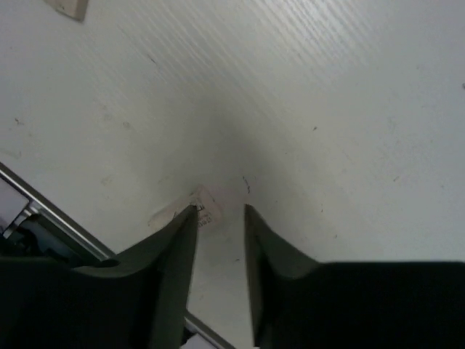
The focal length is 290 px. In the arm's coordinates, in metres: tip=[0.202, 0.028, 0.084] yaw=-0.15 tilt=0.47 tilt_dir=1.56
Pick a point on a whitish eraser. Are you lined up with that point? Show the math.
Whitish eraser: pixel (208, 211)
Where the gripper would land: (232, 159)
Gap right in the image ≈ -0.017 m
Gap up in the image ≈ -0.038 m
Image right, in the arm's axes = (cos(yaw), sin(yaw)) = (cos(-0.15), sin(-0.15)) = (0.989, -0.149)
Image up, in the arm's axes = (-sin(yaw), cos(yaw)) = (0.149, 0.989)
Move = gap right × image right + gap up × image up = -0.017 × (0.989, -0.149) + (-0.038) × (0.149, 0.989) = (-0.022, -0.035) m
Target = tip + move = (0.202, 0.028) + (-0.022, -0.035) = (0.180, -0.007) m
Length of the move = √((-0.022)² + (-0.035)²) = 0.041 m
Lined up (within 0.02 m)? 0.041 ≥ 0.02, so no
